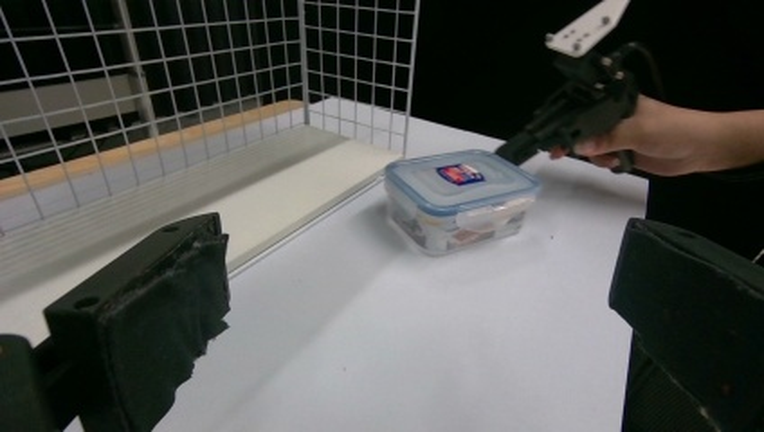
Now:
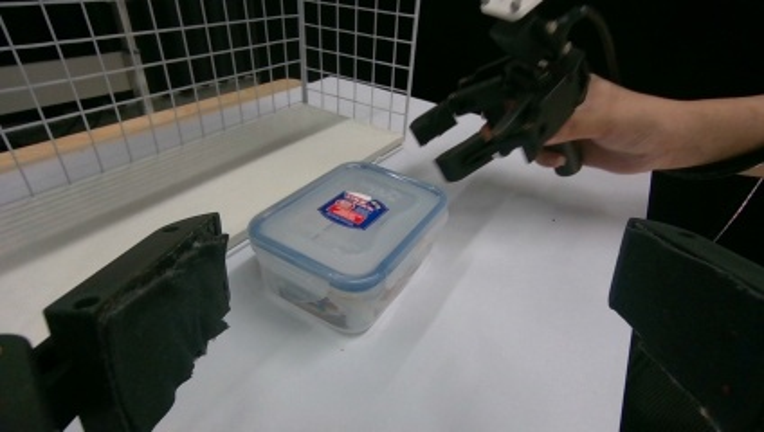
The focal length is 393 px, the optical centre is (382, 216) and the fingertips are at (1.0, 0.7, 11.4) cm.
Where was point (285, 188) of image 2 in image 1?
[287, 209]
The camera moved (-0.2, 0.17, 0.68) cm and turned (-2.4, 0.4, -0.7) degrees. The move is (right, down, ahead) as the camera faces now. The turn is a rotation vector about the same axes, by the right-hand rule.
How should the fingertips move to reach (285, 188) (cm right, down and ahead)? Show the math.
Same point in image 1: (287, 209)
Lens distortion: small
With the camera's turn undone = (287, 209) rotated by (2.4, -0.4, 0.7) degrees = (284, 191)
Disparity in y = 191 − 188 = 3 px, too small to triangulate
Depth ≈ 34.3 cm
Right of the camera = (x − centre x) × depth ÷ focal length = (285 − 382) × 34.3 ÷ 393 = -8.5 cm
Down from the camera = (y − centre y) × depth ÷ focal length = (188 − 216) × 34.3 ÷ 393 = -2.4 cm
Offset = (right, down, depth) − fingertips = (-8.5, -2.4, 34.3) − (1.0, 0.7, 11.4) = (-9.5, -3.1, 22.9) cm
Between the fingers? no
